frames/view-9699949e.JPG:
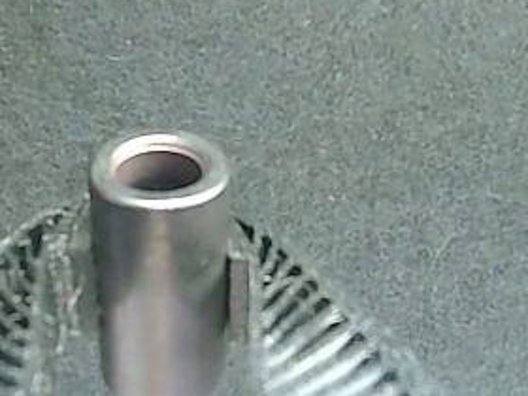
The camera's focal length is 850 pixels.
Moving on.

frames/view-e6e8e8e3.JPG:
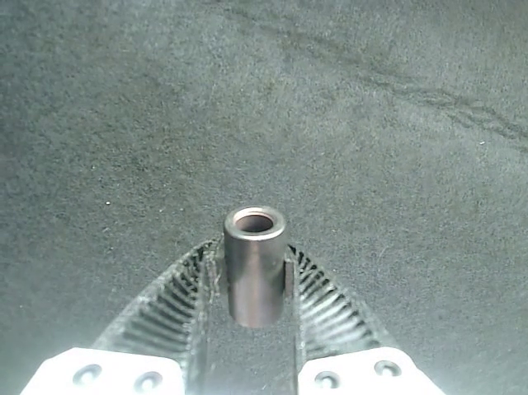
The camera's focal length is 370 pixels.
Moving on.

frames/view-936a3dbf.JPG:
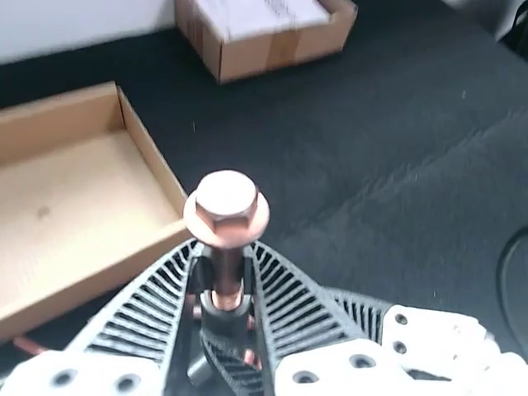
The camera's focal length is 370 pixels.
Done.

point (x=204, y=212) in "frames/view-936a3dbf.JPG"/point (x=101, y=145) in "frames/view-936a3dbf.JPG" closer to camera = point (x=204, y=212) in "frames/view-936a3dbf.JPG"
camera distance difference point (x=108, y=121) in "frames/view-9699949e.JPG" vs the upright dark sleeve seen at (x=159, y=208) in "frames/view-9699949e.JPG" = 2.6 inches
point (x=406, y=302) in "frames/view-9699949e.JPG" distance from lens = 8.1 inches
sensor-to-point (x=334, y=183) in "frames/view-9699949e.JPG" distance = 7.7 inches
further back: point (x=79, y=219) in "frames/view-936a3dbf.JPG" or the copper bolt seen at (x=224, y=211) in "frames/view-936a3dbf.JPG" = point (x=79, y=219) in "frames/view-936a3dbf.JPG"
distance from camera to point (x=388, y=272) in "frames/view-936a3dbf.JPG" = 12.5 inches
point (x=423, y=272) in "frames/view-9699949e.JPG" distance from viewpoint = 8.1 inches
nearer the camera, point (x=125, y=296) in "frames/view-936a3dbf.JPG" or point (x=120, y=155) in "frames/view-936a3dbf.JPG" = point (x=125, y=296) in "frames/view-936a3dbf.JPG"
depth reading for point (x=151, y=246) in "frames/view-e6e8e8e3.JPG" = 6.6 inches
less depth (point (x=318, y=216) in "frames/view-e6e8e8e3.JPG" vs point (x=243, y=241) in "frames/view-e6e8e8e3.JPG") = point (x=243, y=241) in "frames/view-e6e8e8e3.JPG"
